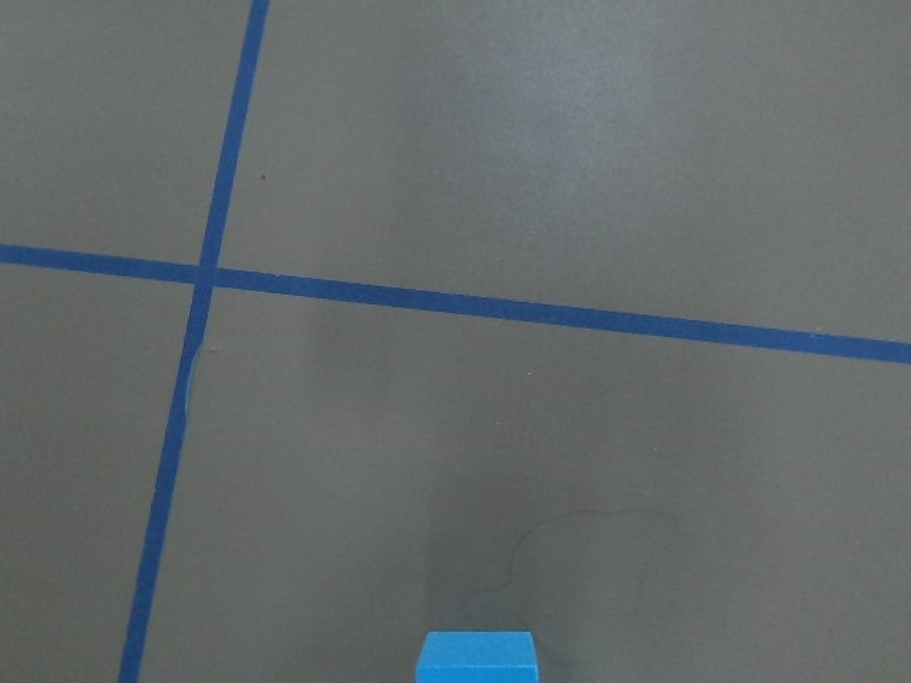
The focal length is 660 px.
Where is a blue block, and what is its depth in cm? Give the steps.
Position in the image: (453, 655)
Endpoints: (420, 657), (535, 657)
Span in the image = 535 - 420 = 115 px
Real span ≈ 4.7 cm
Depth = focal length · real span / span in the image = 660 · 4.7 / 115 = 27.0 cm
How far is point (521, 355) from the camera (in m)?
0.327
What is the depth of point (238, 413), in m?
0.330
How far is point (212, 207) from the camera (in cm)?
34.8
